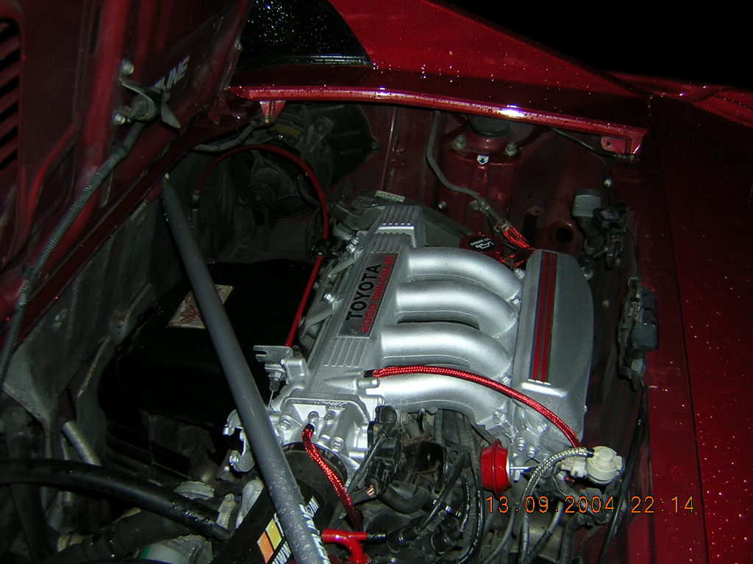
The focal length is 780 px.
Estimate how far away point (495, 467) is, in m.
0.952
